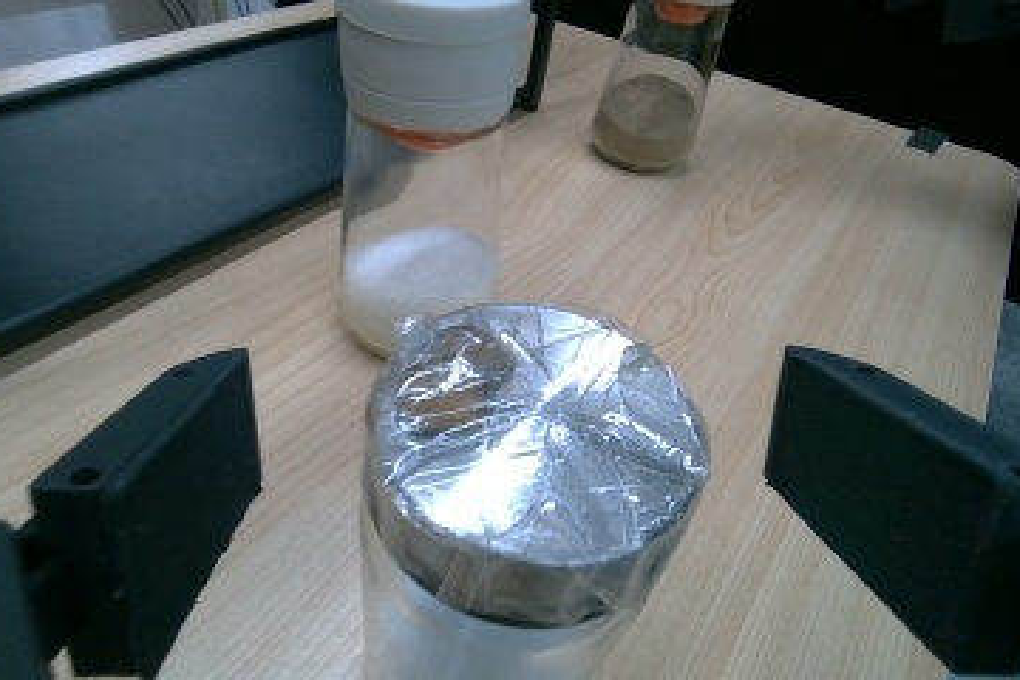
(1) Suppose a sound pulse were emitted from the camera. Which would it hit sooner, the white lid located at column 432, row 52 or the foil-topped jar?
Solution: the foil-topped jar
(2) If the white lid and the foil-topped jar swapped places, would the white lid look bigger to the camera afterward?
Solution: yes
